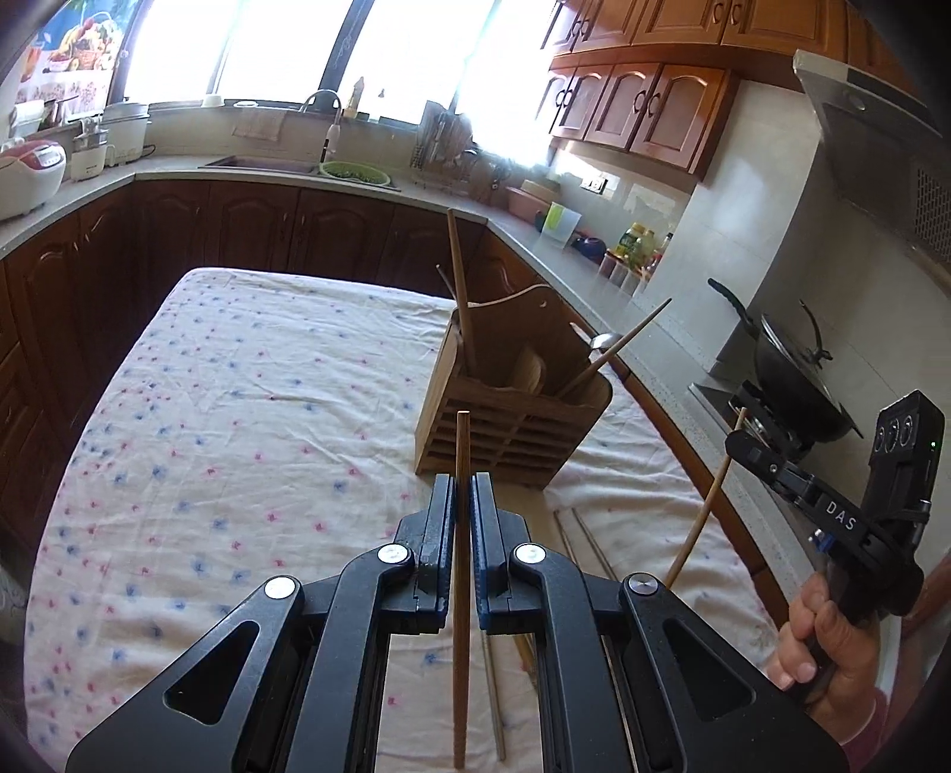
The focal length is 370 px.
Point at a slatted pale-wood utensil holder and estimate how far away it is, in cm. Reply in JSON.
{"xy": [523, 433], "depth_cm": 31.7}
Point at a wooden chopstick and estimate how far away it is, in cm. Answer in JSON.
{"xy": [724, 465], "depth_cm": 18.6}
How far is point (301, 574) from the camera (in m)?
0.223
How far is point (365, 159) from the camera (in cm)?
145.6
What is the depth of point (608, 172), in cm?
142.3
